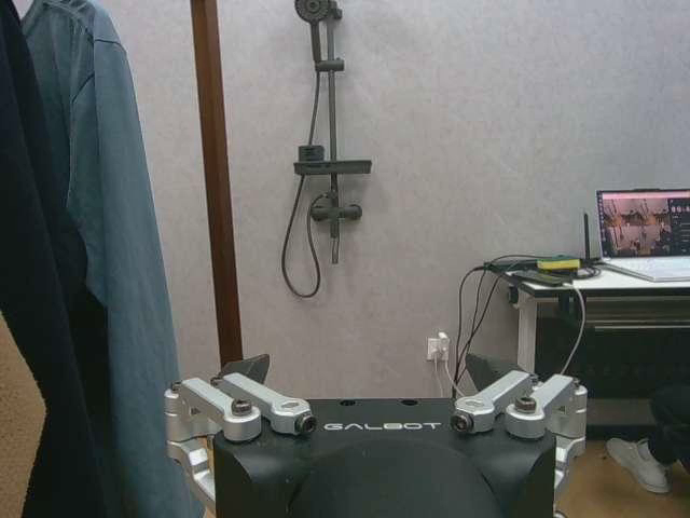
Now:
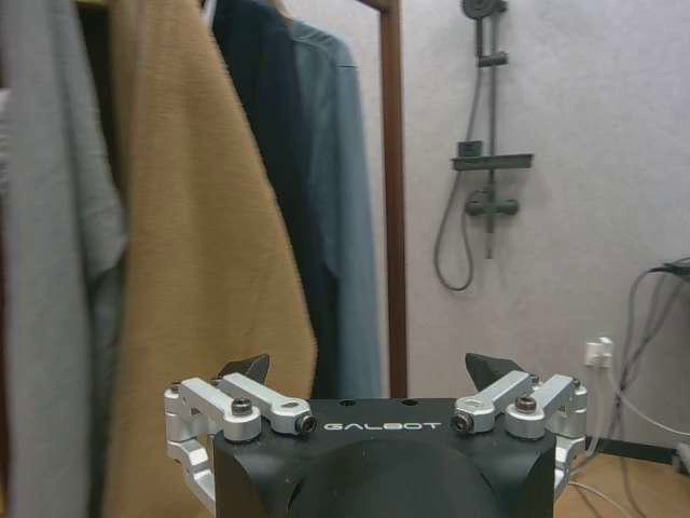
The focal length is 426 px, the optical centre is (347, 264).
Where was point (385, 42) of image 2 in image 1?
[196, 29]
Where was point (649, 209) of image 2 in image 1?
[472, 214]
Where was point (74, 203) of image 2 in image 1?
out of view
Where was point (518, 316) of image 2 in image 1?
[365, 319]
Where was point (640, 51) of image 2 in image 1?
[458, 70]
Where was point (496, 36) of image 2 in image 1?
[332, 42]
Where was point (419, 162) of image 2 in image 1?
[262, 166]
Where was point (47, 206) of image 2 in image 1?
out of view
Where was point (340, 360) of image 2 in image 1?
[114, 411]
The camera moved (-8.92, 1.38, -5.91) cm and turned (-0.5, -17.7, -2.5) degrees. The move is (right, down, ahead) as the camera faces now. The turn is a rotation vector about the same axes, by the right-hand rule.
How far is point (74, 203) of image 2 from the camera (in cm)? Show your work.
In image 1: out of view, so can't triangulate
Estimated depth: about 28.8 cm
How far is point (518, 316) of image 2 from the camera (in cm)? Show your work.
In image 1: (365, 319)
Lens distortion: small
Corrected for the turn = (365, 319) rotated by (0.5, 17.7, 2.5) degrees = (500, 322)
Parallax in x = 500 - 518 = -18 px
Pixels from centre = 500 - 347 = 153 px
Depth = (focal length * move right - pixels from centre * move ahead) / parallax = (426 * (-8.92) - 153 * (-5.91)) / (-18) = (-3799.92 - (-904.23)) / (-18) = -2895.69 / (-18) = 160.9 cm
